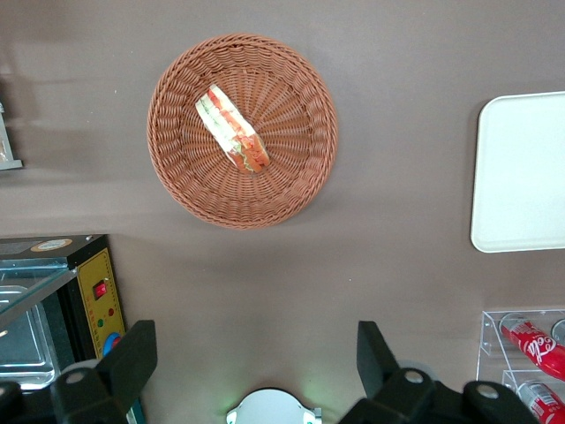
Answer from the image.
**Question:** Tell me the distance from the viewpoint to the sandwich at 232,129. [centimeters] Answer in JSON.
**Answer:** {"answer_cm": 46.5}

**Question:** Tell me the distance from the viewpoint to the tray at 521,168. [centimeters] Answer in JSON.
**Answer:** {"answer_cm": 57.3}

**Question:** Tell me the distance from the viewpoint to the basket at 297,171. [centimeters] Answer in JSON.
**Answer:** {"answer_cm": 57.6}

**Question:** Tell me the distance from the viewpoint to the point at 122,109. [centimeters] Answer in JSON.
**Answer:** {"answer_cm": 57.6}

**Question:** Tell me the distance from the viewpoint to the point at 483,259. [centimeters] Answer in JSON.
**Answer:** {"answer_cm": 61.8}

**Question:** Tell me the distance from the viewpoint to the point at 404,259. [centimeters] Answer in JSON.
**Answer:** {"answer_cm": 62.5}

